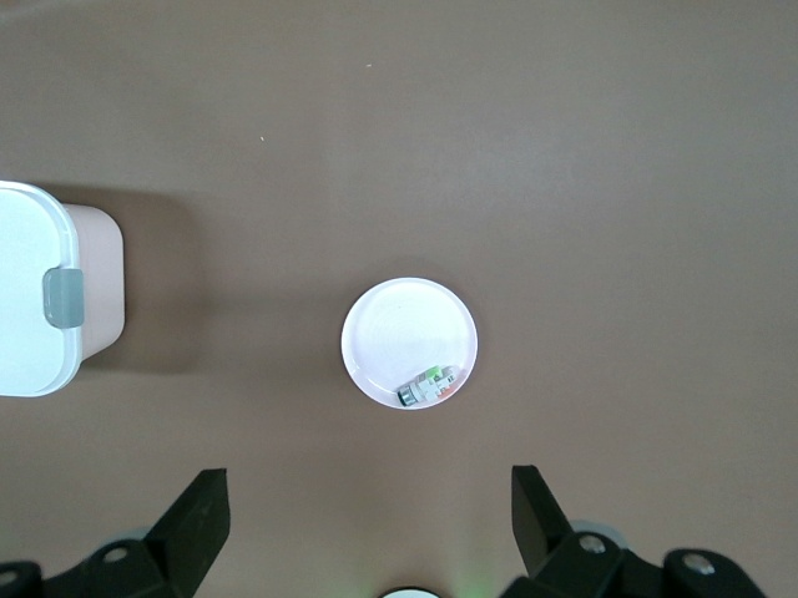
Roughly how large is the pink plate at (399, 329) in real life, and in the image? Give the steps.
Real size ≈ 18.7 cm
Edge pixels: (341, 343), (478, 343)
Apparent size = 478 − 341 = 137 px
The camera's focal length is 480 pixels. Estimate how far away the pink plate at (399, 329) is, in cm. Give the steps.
Distance = focal length × real size / apparent size = 480 × 18.7 / 137 = 65.5 cm
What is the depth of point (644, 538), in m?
0.72
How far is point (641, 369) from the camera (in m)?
0.67
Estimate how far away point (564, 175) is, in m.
0.63
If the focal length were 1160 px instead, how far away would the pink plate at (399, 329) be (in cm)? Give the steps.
Distance = focal length × real size / apparent size = 1160 × 18.7 / 137 = 158.3 cm
